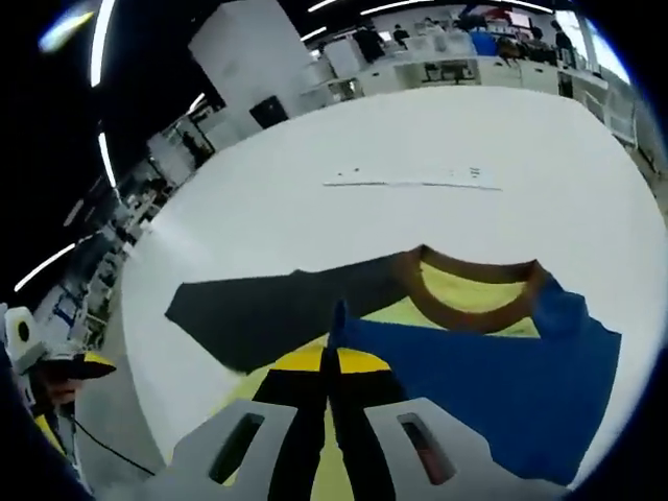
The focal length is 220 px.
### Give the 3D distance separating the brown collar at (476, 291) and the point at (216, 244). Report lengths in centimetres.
46.5

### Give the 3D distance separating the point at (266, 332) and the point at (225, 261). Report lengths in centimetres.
19.5

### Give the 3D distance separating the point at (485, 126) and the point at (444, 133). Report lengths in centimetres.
9.7

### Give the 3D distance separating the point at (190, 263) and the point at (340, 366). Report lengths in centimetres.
49.0

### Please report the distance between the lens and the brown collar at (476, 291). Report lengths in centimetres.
15.9

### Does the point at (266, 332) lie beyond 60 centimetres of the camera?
no

